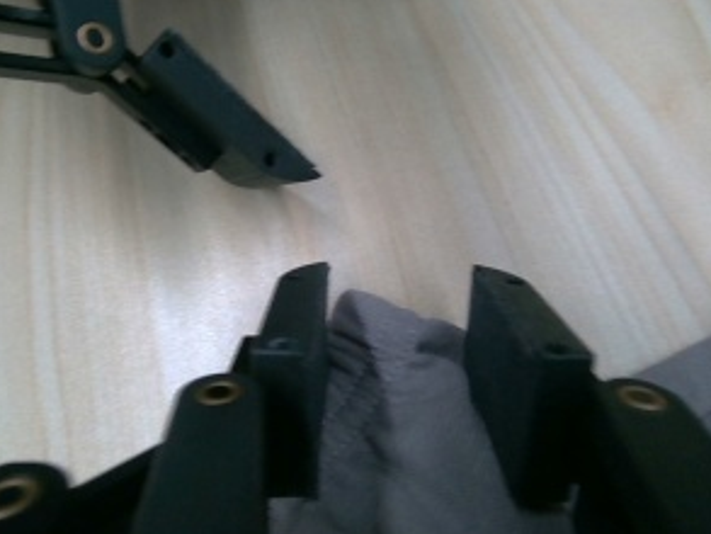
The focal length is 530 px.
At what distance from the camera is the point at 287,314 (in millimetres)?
79

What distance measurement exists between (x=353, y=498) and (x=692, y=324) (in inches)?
3.25

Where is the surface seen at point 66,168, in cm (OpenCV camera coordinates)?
(-7.5, -2.5, 13.4)

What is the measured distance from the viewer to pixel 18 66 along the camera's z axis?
0.08 m

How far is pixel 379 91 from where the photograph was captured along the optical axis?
13.9cm

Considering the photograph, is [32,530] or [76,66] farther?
[76,66]

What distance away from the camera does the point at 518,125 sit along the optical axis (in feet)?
0.44

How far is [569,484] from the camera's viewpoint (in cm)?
7.2

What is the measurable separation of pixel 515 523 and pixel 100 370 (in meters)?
0.09

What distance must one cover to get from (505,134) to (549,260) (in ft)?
0.11

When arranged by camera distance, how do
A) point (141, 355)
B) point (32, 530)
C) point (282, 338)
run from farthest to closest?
point (141, 355)
point (282, 338)
point (32, 530)

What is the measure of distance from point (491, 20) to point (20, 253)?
0.14 metres

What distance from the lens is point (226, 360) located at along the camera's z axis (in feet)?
0.38

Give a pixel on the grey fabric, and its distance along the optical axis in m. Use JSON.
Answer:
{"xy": [404, 392], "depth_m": 0.088}

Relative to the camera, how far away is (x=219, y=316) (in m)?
0.12

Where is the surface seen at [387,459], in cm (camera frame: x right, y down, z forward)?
(0.5, 3.1, 8.5)

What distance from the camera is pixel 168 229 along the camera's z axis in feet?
0.42

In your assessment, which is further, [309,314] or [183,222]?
[183,222]
